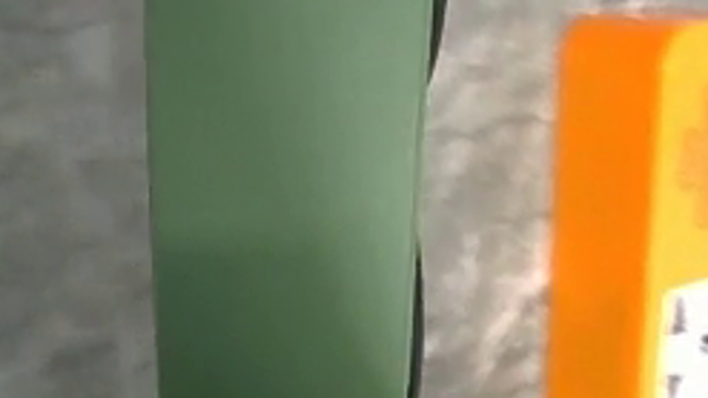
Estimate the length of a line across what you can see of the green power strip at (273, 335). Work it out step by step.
True span ≈ 2.7 cm
Opposite edges: (159, 335), (408, 335)
Span in pixels = 408 - 159 = 249 px
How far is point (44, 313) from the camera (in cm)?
20.2
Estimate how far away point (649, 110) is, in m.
0.246
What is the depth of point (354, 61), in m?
0.111
